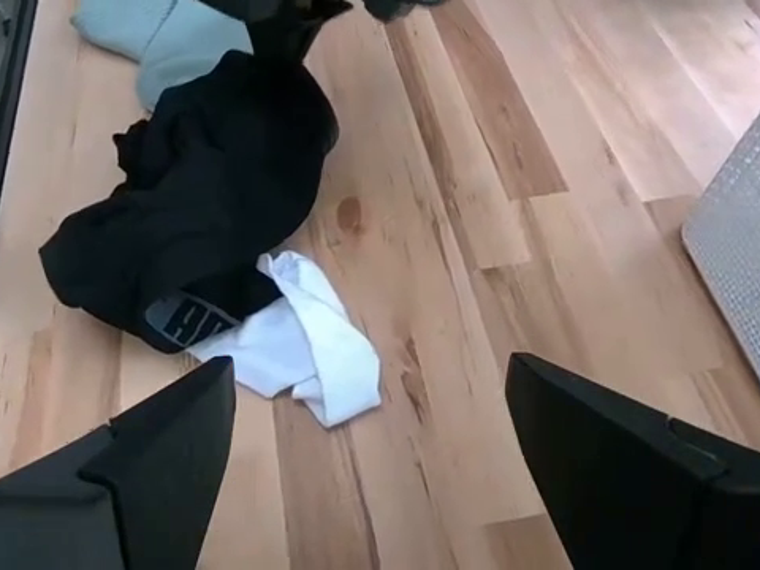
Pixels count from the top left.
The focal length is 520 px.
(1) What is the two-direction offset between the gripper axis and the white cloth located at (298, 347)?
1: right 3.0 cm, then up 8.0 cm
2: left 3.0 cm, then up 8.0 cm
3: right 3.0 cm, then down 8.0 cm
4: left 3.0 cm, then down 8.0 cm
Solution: 4
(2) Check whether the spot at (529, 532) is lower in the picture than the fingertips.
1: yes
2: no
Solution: 1
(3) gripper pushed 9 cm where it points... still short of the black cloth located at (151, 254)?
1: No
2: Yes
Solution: 2
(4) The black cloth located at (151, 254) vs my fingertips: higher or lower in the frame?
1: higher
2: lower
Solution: 1
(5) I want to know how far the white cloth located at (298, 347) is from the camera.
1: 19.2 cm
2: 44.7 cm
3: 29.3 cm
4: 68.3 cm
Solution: 3
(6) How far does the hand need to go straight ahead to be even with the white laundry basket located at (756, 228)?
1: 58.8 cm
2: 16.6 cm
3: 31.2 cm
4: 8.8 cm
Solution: 2
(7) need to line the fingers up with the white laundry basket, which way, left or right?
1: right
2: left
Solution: 1
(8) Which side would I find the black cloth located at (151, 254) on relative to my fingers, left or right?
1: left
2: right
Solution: 1
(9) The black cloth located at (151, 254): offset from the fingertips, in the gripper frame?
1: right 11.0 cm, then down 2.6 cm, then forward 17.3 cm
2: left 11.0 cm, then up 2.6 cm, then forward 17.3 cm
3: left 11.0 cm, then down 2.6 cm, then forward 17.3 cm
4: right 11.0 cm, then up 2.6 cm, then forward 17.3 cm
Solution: 3
